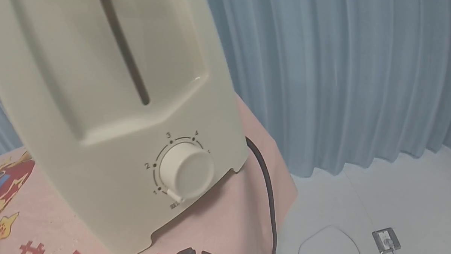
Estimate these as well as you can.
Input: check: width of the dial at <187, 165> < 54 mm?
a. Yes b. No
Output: a
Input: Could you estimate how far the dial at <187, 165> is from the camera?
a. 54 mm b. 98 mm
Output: b
